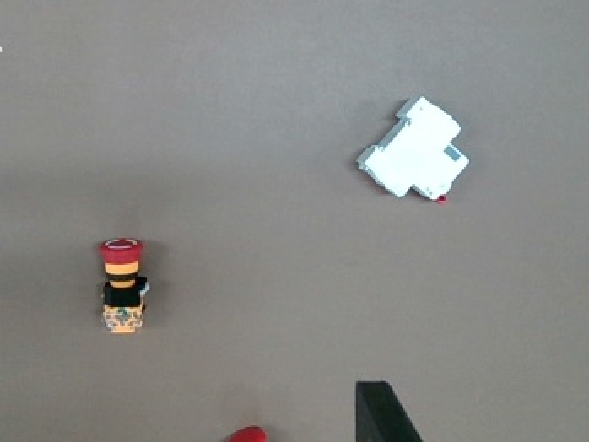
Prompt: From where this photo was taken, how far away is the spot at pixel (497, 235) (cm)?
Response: about 60.4 cm

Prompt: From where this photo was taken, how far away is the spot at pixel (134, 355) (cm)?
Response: about 58.9 cm

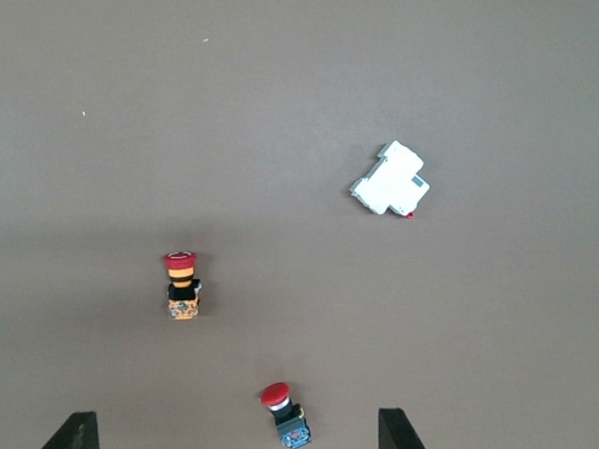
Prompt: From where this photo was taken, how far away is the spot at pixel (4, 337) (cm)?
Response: about 56.8 cm

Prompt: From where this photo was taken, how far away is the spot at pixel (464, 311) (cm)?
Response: about 60.5 cm

